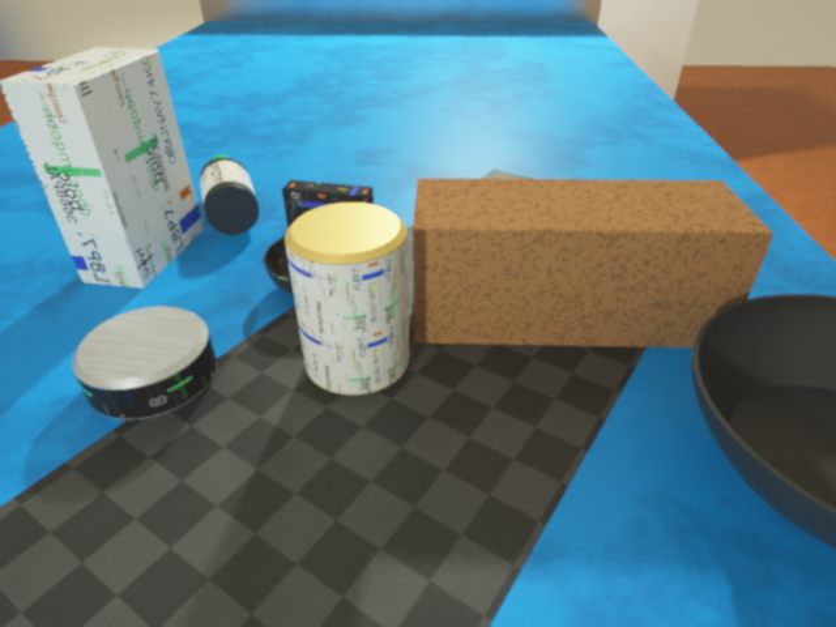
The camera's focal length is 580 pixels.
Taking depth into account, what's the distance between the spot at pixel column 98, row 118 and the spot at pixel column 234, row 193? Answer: 14.3 cm
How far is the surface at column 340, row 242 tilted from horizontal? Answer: 0 degrees
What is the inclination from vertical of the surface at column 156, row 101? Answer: 0 degrees
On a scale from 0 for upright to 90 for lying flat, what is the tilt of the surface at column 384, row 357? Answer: 0 degrees
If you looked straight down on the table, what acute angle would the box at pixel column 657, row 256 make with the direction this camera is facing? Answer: 88 degrees
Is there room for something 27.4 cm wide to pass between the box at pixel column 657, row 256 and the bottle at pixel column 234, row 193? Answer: no
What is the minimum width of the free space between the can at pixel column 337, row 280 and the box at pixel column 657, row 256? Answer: 0.9 cm
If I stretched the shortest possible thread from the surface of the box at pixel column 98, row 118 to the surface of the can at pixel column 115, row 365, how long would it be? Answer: 8.3 cm
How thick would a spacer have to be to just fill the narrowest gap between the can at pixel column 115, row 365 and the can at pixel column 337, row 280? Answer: 6.2 cm
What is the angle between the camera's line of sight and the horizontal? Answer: 36 degrees
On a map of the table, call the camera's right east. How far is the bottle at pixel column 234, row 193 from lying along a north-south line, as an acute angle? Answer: 20 degrees
